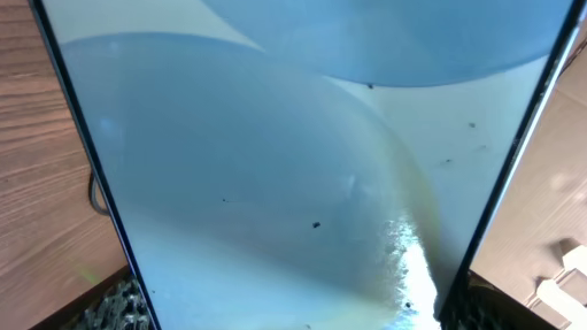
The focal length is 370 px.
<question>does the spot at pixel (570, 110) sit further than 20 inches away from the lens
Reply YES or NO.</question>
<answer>YES</answer>
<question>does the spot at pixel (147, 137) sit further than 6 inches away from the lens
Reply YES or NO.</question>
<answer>NO</answer>
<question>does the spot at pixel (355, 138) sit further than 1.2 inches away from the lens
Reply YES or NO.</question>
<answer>YES</answer>
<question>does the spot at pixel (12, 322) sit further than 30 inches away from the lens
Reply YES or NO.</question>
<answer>NO</answer>
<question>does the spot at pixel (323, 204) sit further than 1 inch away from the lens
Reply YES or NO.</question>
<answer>YES</answer>
